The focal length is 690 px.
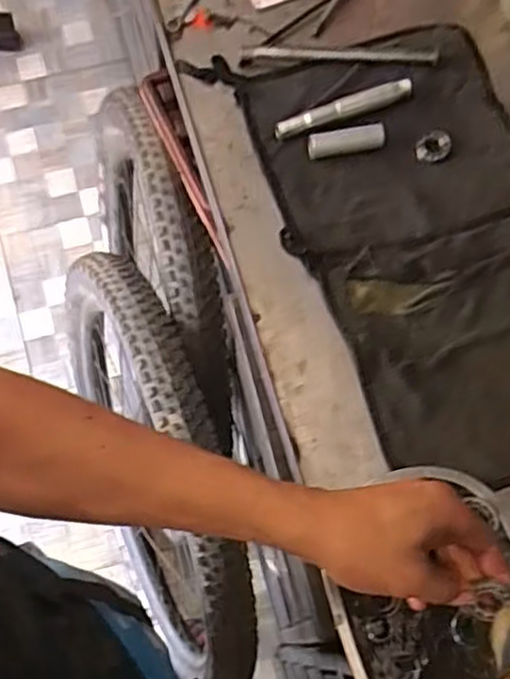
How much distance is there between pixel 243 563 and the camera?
748 millimetres

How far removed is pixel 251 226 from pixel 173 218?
9.23 inches

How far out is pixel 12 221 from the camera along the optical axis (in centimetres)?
163.3

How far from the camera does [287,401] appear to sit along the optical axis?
0.573 m

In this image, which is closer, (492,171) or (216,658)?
(492,171)

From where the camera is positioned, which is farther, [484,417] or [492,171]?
[492,171]

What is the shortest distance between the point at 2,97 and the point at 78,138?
21.8 cm

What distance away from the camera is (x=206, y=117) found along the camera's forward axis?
687mm

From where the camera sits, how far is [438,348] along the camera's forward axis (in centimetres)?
59.0

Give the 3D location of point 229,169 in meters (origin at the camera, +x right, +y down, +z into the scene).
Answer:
(-0.023, -0.141, 0.663)

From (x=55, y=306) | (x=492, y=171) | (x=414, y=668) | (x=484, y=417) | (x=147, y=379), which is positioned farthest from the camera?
(x=55, y=306)

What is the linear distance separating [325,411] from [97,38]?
1505mm

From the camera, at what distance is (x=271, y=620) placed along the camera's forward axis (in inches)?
49.41

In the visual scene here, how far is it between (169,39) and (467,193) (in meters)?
0.312

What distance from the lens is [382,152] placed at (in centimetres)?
67.0

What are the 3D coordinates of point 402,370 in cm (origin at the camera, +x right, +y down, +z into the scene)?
(12.2, 3.1, 58.1)

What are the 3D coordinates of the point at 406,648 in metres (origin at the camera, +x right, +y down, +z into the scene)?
(0.114, 0.231, 0.479)

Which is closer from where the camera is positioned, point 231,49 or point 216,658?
point 231,49

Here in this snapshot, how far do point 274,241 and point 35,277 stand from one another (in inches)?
41.95

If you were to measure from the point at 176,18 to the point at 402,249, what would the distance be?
1.018 ft

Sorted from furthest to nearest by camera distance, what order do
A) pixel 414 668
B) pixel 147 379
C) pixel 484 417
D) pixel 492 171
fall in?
1. pixel 147 379
2. pixel 492 171
3. pixel 484 417
4. pixel 414 668

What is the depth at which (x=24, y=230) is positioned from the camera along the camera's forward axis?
5.308 feet

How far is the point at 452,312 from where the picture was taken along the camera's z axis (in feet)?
1.988
